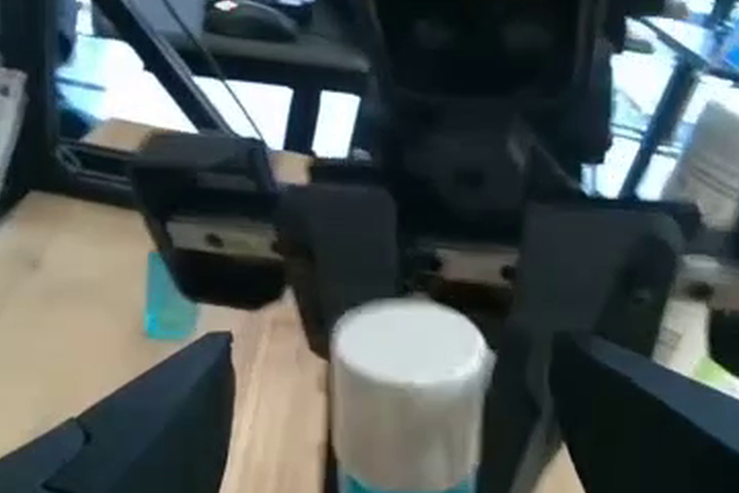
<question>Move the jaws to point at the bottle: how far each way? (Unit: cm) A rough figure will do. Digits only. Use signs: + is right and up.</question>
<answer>+0, -1</answer>
